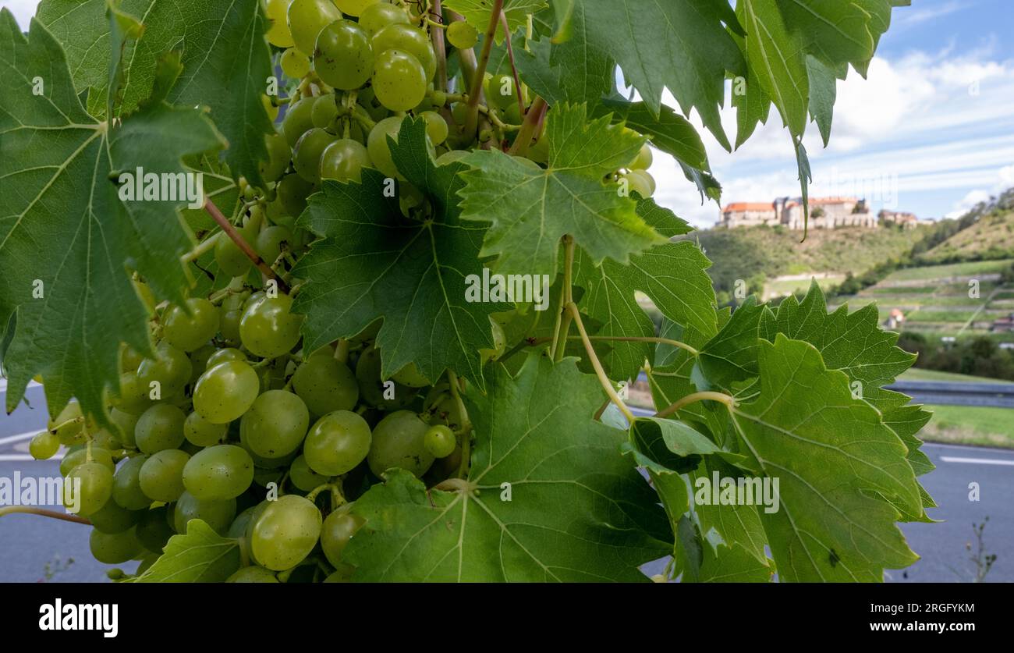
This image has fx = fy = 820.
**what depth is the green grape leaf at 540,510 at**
Somewhere near 22.8 centimetres.

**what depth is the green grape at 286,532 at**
Somewhere near 22.7 centimetres.

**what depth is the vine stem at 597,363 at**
Somewhere near 24.5 centimetres.

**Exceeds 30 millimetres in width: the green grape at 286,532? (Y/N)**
N.

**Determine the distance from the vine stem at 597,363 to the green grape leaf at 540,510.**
It's about 4.7 centimetres.

